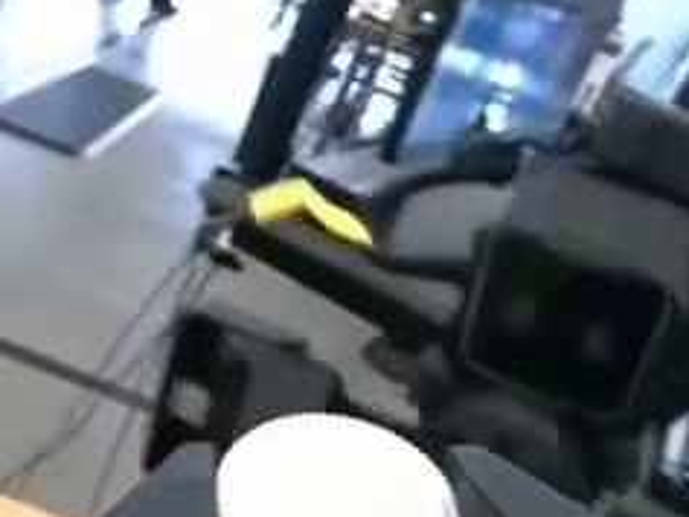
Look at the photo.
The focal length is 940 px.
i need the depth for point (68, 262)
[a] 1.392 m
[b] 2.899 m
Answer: b
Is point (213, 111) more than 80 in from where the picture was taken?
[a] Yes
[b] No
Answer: a
